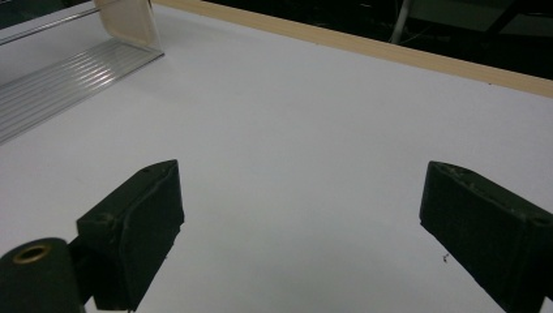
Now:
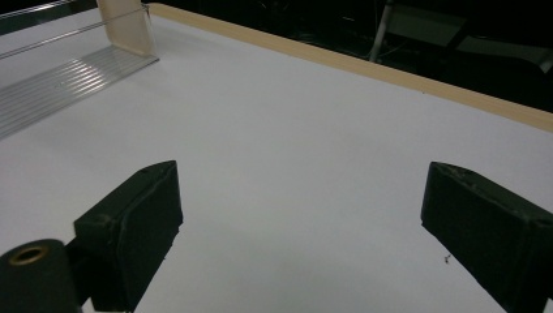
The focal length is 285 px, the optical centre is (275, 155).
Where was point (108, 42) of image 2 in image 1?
[107, 35]
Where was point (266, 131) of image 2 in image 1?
[296, 137]
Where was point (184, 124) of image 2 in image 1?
[195, 131]
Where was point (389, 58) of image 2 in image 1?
[410, 45]
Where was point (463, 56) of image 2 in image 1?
[502, 39]
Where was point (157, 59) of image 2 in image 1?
[161, 54]
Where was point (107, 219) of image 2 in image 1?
on the gripper
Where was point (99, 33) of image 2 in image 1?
[98, 26]
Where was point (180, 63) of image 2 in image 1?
[189, 56]
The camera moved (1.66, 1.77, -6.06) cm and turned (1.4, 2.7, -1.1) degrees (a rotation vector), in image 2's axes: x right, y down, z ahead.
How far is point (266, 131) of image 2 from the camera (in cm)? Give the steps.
In image 1: (296, 137)
Lens distortion: small
Corrected for the turn = (296, 137) rotated by (-1.4, -2.7, 1.1) degrees = (283, 144)
Shift in x = 283 - 266 = 17 px
Pixels from centre = 283 - 275 = 8 px
Depth = (focal length * move right - pixels from centre * move ahead) / shift = (285 * 1.66 - 8 * (-6.06)) / 17 = (473.1 - (-48.48)) / 17 = 521.58 / 17 = 30.7 cm
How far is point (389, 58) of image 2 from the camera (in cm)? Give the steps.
In image 1: (410, 45)
Lens distortion: small
Corrected for the turn = (410, 45) rotated by (-1.4, -2.7, 1.1) degrees = (395, 58)
Shift in x = 395 - 389 = 6 px, too small to triangulate
Estimated depth ≈ 177.2 cm
